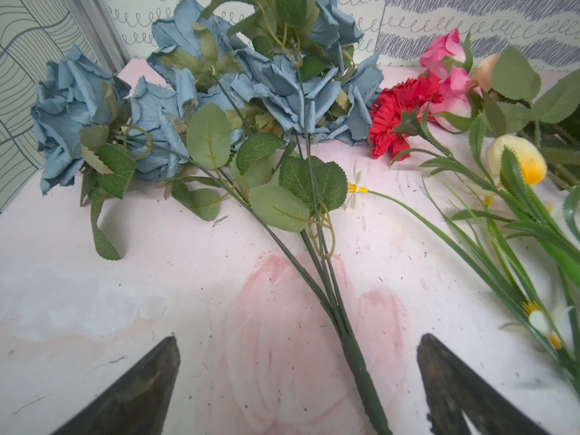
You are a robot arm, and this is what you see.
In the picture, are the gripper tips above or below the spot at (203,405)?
above

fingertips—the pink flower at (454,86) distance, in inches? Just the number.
10.2

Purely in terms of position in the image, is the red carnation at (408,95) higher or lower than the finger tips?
higher

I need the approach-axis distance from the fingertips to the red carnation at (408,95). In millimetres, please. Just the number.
156

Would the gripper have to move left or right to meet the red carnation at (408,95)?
right

